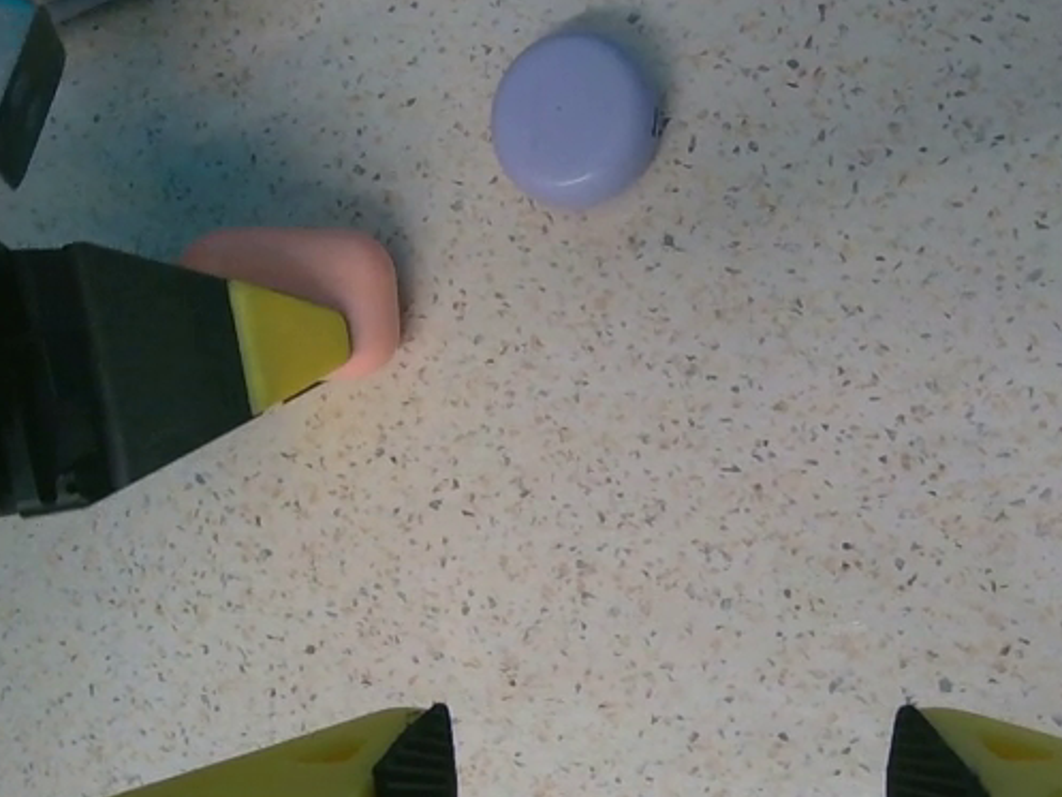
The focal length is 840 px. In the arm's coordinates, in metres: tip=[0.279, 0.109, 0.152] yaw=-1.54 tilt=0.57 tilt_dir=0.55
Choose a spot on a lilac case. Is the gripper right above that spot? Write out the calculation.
Lilac case: pixel (580, 118)
Where the gripper would land: (827, 579)
Error right in the image: about -0.062 m
Error up in the image: about 0.127 m
Image right, in the arm's axes = (cos(yaw), sin(yaw)) = (cos(-1.54), sin(-1.54)) = (0.031, -1.000)
Image up, in the arm's axes = (-sin(yaw), cos(yaw)) = (1.000, 0.031)
Move = error right * image right + error up * image up = -0.062 * (0.031, -1.000) + 0.127 * (1.000, 0.031) = (0.125, 0.066) m
Goal = tip + move = (0.279, 0.109) + (0.125, 0.066) = (0.404, 0.175) m
Length of the move = sqrt(0.125^2 + 0.066^2) = 0.141 m
Lined up (within 0.02 m)? 0.141 >= 0.02, so no
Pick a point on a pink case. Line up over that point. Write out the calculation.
Pink case: pixel (366, 283)
Where the gripper would land: (827, 579)
Error right in the image: about -0.131 m
Error up in the image: about 0.087 m
Image right, in the arm's axes = (cos(yaw), sin(yaw)) = (cos(-1.54), sin(-1.54)) = (0.031, -1.000)
Image up, in the arm's axes = (-sin(yaw), cos(yaw)) = (1.000, 0.031)
Move = error right * image right + error up * image up = -0.131 * (0.031, -1.000) + 0.087 * (1.000, 0.031) = (0.083, 0.134) m
Goal = tip + move = (0.279, 0.109) + (0.083, 0.134) = (0.362, 0.243) m
Length of the move = sqrt(0.083^2 + 0.134^2) = 0.158 m
Lined up to begin with (within 0.02 m)? 0.158 >= 0.02, so no
